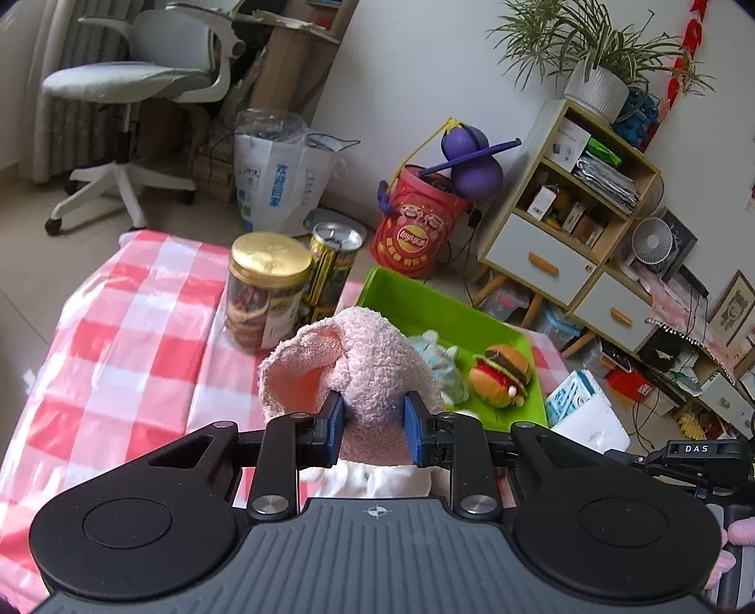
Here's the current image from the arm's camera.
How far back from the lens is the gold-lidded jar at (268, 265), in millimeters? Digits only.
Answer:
316
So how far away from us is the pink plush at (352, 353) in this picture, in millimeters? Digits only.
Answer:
140
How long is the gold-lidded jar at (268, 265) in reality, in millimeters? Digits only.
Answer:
124
